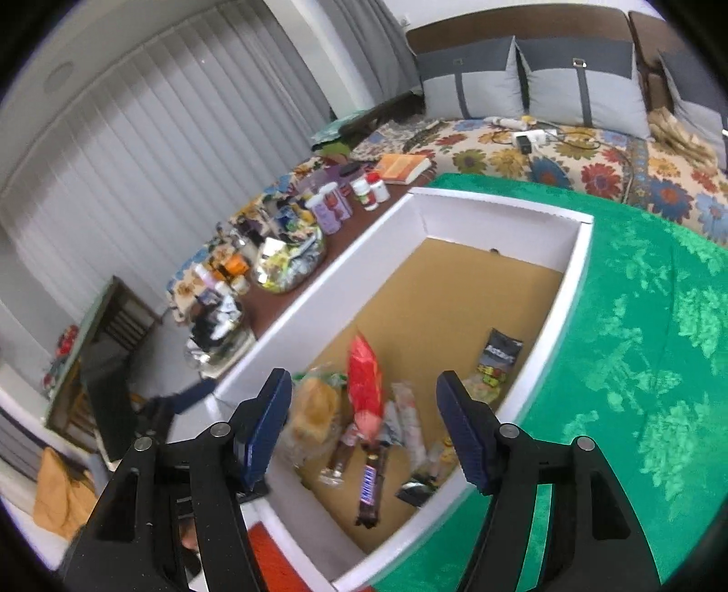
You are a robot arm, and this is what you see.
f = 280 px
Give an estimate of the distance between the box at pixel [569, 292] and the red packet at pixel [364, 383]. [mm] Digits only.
238

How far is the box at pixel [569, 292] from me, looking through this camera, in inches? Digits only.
8.5

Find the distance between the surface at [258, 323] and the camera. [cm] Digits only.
72.1

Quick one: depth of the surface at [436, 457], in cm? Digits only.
24.4

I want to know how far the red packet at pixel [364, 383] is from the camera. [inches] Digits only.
12.0

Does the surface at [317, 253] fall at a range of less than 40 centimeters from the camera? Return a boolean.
false

